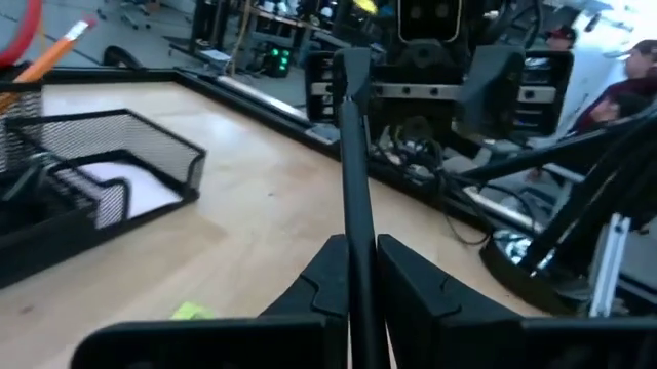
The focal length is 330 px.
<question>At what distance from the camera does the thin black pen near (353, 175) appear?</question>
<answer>Roughly 12.0 centimeters from the viewpoint.</answer>
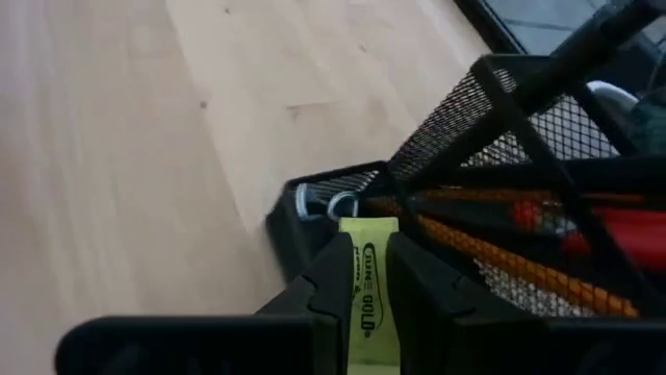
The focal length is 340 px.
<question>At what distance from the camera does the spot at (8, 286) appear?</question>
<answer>Roughly 11.2 centimeters from the viewpoint.</answer>
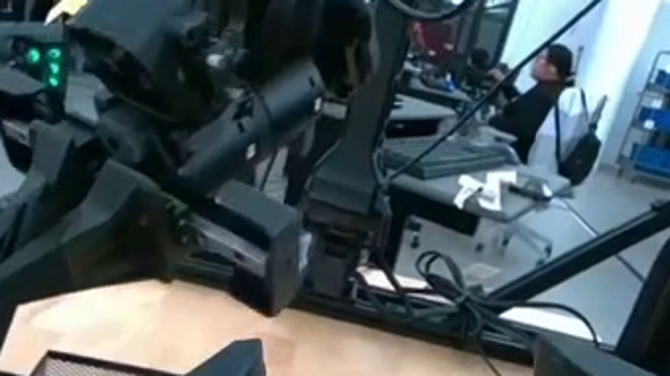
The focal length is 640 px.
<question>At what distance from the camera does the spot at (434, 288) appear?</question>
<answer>Roughly 69.7 centimeters from the viewpoint.</answer>
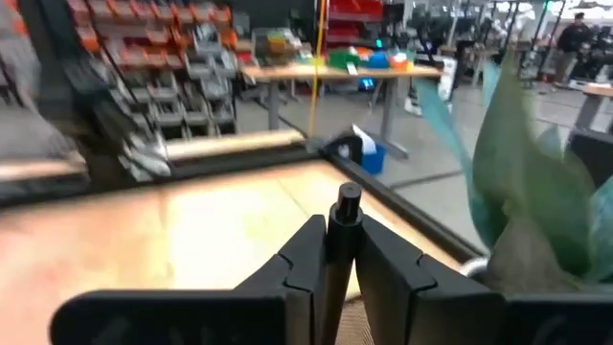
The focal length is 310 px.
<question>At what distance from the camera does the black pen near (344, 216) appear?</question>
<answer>Roughly 9.4 centimeters from the viewpoint.</answer>
